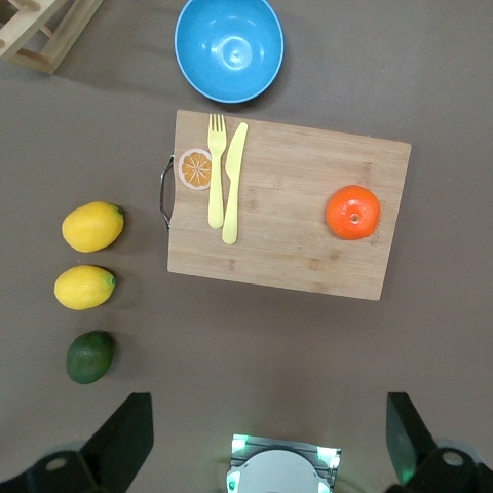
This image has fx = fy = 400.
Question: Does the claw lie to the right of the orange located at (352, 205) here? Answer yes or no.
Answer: no

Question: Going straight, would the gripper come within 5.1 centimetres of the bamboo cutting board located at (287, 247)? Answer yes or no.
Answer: yes

